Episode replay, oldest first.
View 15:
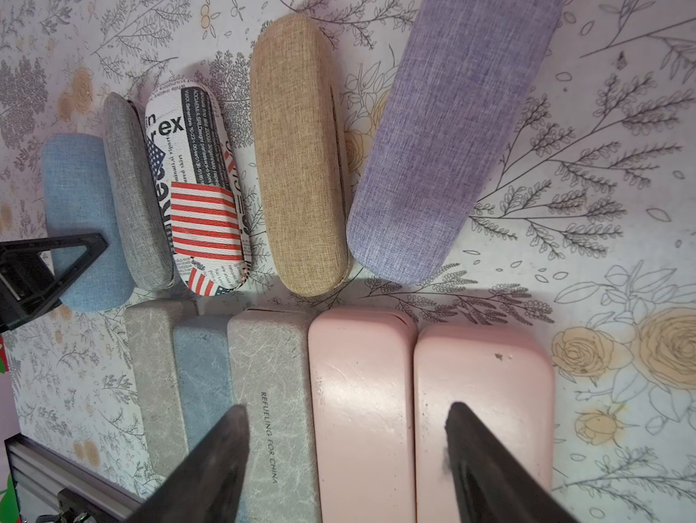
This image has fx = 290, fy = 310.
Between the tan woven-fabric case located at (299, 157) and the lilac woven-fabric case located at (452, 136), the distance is 8.9 centimeters.
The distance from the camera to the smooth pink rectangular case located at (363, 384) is 18.7 centimeters.
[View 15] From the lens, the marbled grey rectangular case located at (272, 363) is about 20.8 centimeters away.
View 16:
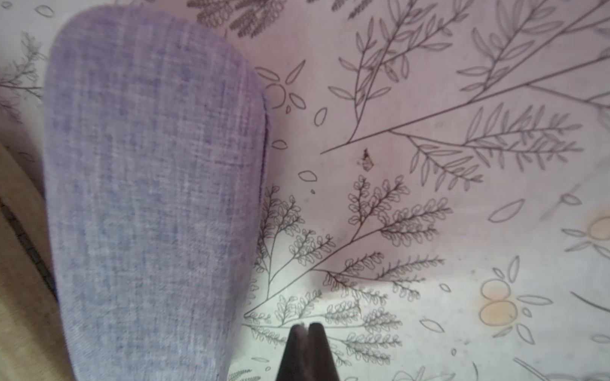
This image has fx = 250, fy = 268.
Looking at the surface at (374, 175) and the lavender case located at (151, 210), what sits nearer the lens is the lavender case located at (151, 210).
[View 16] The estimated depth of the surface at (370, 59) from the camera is 8.5 centimeters.
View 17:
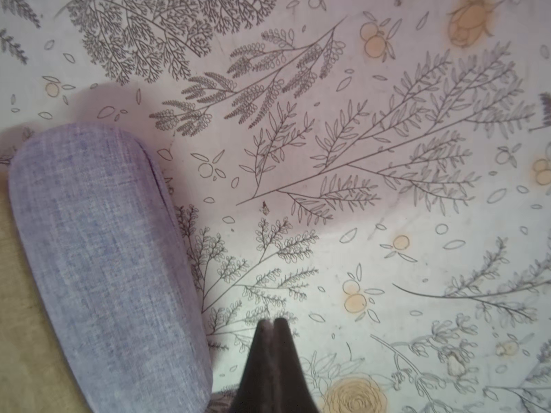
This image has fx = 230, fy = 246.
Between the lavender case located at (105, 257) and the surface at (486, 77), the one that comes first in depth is the lavender case located at (105, 257).
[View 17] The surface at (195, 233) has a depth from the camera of 13.5 centimeters.
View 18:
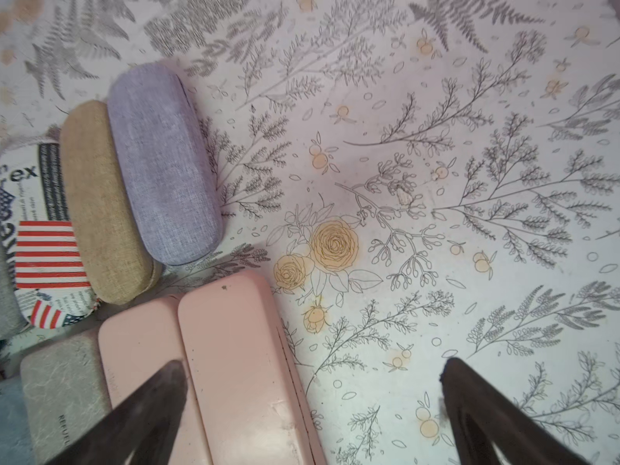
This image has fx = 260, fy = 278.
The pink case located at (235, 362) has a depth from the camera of 18.9 centimeters.
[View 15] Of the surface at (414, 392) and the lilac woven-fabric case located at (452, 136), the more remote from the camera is the surface at (414, 392).
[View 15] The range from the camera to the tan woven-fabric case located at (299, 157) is 18.0 centimeters.
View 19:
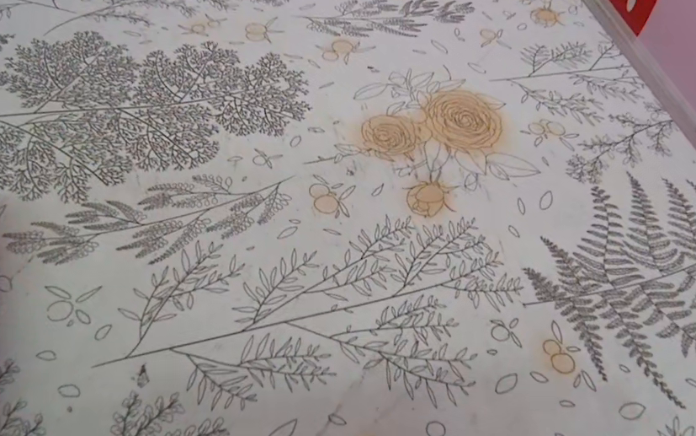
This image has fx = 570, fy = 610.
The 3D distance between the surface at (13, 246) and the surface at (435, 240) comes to 15.8 centimeters.
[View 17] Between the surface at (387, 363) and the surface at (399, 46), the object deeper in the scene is the surface at (387, 363).
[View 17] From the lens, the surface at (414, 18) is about 12.8 centimeters away.
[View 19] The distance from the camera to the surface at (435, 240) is 23.6 centimeters.
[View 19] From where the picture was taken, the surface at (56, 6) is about 28.3 centimeters away.
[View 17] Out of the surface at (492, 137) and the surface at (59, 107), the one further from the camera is the surface at (492, 137).
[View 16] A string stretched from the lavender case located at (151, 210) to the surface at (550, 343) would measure 16.6 centimeters.
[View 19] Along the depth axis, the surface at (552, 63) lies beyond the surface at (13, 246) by 12.5 centimeters.
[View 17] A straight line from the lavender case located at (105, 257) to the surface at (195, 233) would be 4.5 centimeters long.
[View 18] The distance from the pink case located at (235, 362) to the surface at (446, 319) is 16.4 centimeters.
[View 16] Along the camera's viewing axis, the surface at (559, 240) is 9.5 centimeters out.
